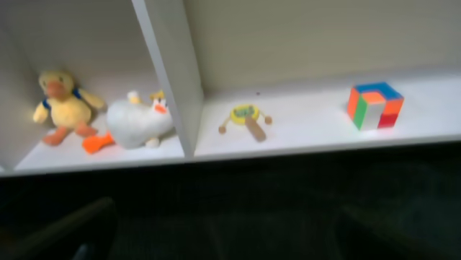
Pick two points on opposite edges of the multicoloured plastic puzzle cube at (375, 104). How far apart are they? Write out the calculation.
Real span: about 6.8 cm
Edge pixels: (373, 83), (378, 127)
Span in the image = sqrt((378 - 373)^2 + (127 - 83)^2) = 44 px
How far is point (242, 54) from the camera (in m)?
0.46
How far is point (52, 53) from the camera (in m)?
0.42
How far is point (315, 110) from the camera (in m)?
0.41
